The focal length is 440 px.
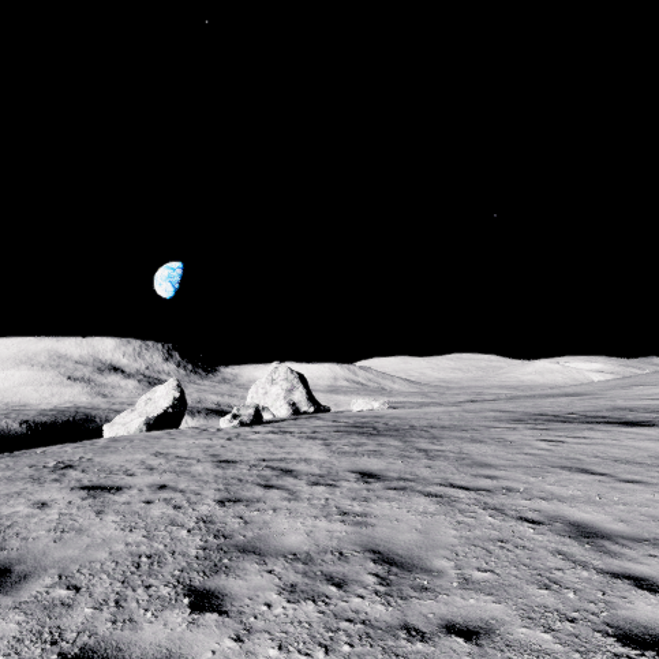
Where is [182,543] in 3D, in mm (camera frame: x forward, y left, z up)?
(5721, 1812, -2655)

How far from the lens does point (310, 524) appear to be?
20.3 feet

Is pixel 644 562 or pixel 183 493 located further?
pixel 183 493

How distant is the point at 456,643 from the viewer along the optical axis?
3461 mm

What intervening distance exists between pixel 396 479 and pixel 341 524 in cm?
253

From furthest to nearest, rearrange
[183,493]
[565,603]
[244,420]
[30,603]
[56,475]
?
[244,420]
[56,475]
[183,493]
[30,603]
[565,603]

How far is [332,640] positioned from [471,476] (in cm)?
555

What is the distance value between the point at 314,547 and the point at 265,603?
50.9 inches

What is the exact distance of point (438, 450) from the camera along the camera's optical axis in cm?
1146

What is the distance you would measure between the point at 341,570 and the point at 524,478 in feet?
16.0

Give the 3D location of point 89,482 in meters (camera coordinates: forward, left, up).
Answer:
(10.15, 5.28, -3.37)

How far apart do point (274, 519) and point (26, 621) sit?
3041 millimetres

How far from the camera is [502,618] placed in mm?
3750

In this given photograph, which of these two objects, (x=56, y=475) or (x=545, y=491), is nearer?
(x=545, y=491)

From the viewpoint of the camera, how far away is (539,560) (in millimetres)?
4793

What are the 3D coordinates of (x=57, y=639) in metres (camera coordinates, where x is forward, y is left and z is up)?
(3.76, 2.15, -2.46)

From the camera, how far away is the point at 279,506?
7.03 meters

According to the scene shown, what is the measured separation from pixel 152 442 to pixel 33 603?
1435 cm

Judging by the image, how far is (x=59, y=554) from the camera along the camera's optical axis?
5560mm

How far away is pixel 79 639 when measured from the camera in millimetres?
3748

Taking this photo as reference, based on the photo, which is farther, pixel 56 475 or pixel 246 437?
pixel 246 437

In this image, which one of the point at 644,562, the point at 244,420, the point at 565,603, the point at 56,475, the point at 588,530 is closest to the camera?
the point at 565,603

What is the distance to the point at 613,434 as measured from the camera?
41.7 feet
